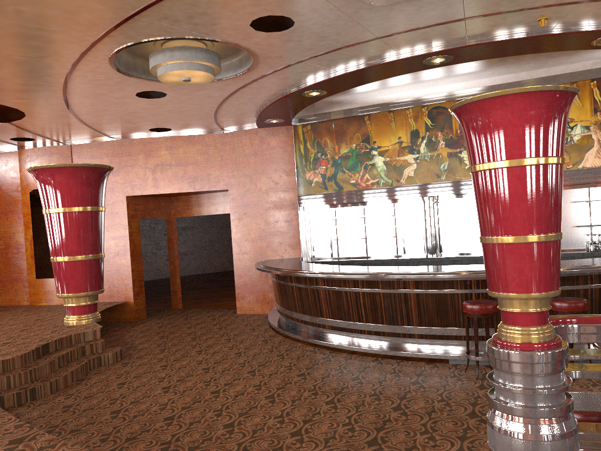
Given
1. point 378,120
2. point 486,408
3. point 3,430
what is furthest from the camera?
point 378,120

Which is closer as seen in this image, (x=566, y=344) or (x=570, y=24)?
(x=566, y=344)

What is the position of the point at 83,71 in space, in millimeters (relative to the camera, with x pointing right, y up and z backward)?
(-2513, 1862, -6030)

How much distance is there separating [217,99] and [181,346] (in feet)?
12.1

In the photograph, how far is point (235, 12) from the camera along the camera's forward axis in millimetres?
4644

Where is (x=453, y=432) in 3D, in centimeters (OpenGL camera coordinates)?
(118, -154, -401)

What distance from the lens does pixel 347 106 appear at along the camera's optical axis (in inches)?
368

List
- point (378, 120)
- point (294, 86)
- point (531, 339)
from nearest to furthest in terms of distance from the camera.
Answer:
point (531, 339) < point (294, 86) < point (378, 120)

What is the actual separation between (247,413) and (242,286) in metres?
5.52

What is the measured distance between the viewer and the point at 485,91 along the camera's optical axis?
27.4ft

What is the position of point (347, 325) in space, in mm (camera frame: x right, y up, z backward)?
(606, -1206, -6762)

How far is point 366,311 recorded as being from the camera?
6.52m

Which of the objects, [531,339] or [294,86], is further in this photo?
[294,86]

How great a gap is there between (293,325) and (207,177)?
375 cm

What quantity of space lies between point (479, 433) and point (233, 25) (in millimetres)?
4146

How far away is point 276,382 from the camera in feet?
18.3

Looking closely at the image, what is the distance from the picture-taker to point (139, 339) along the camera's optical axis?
8404 millimetres

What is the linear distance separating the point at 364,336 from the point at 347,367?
77cm

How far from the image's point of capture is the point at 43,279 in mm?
10449

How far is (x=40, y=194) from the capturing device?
2.44m

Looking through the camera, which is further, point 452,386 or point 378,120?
point 378,120

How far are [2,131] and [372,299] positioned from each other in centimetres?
698

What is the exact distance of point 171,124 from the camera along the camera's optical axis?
367 inches
